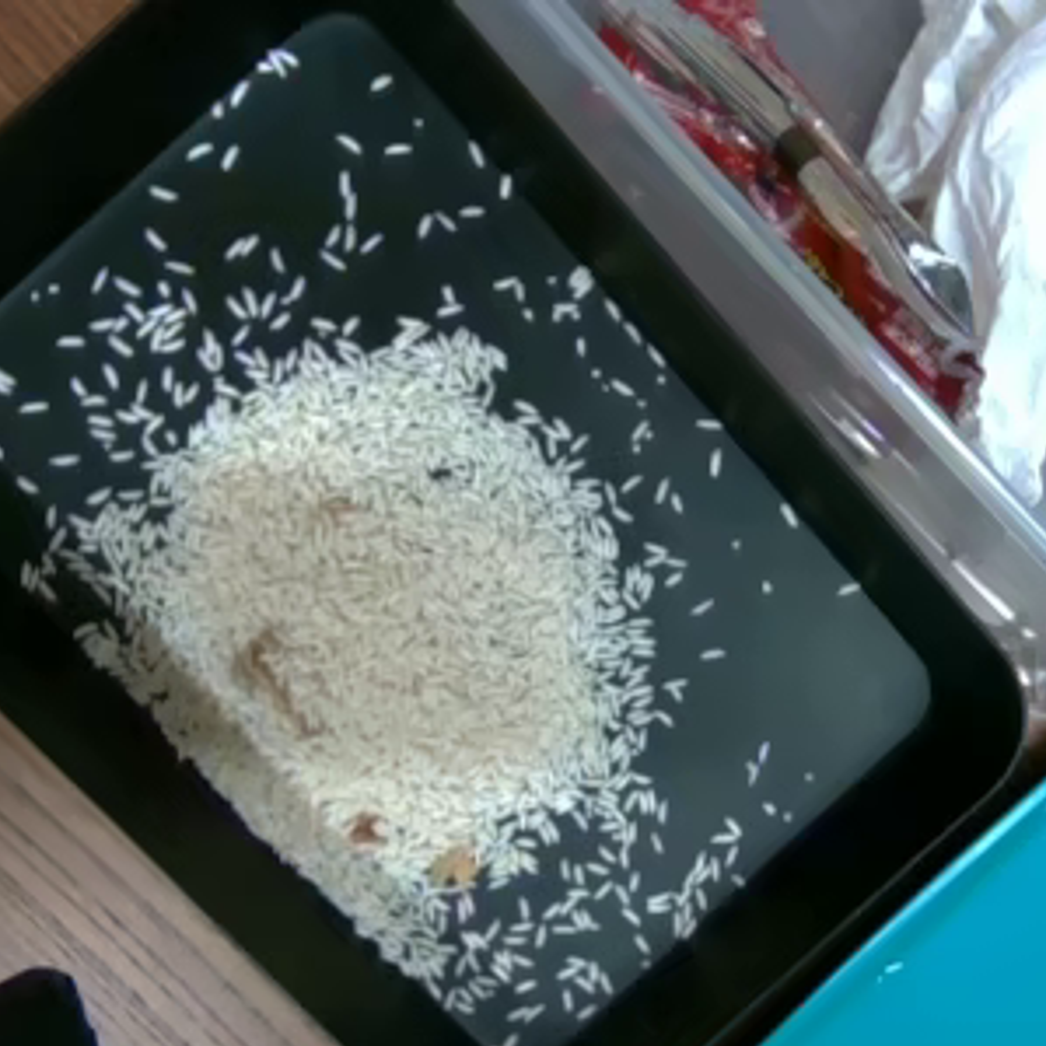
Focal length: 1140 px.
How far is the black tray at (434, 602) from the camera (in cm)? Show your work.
Real size: about 28.2 cm
Endpoints: (8, 127), (779, 986)
Size in pixels = sqrt((779 - 8)^2 + (986 - 127)^2) = 1154 px
Distance from the camera = focal length * real size / size in pixels = 1140 * 28.2 / 1154 = 27.9 cm
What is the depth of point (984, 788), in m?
0.310
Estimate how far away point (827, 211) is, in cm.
25.5
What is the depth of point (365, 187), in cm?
29.3
